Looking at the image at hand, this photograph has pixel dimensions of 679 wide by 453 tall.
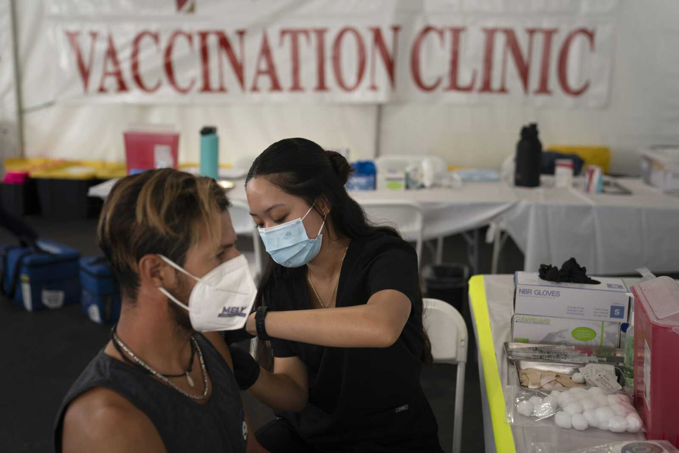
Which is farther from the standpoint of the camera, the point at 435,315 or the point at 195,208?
the point at 435,315

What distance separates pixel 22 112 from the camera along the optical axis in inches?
210

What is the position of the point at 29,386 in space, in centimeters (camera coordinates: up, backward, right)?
(-66, -273, -129)

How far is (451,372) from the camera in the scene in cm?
281

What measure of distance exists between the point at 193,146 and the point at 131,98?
59cm

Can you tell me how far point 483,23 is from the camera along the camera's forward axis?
4.60m

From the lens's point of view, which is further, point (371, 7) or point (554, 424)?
point (371, 7)

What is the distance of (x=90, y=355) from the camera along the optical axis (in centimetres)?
301

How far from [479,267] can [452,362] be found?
246 cm

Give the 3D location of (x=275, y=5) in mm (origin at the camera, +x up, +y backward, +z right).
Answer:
(1601, -4773, -468)

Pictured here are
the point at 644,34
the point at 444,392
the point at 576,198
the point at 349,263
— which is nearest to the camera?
the point at 349,263

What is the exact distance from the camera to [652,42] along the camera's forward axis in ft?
14.7

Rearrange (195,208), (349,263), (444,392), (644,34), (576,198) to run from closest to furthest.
1. (195,208)
2. (349,263)
3. (444,392)
4. (576,198)
5. (644,34)

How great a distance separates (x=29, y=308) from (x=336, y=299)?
264 cm

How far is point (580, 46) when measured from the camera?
4547 millimetres

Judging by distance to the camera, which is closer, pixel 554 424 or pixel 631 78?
pixel 554 424

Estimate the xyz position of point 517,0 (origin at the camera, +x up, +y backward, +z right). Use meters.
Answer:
(1.56, -4.53, 1.23)

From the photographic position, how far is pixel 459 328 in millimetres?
1638

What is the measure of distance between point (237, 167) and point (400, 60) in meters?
1.59

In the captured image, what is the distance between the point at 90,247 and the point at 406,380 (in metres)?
3.64

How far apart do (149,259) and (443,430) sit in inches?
64.6

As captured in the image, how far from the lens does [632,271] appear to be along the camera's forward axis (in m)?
3.15

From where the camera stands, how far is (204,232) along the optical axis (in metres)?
1.08
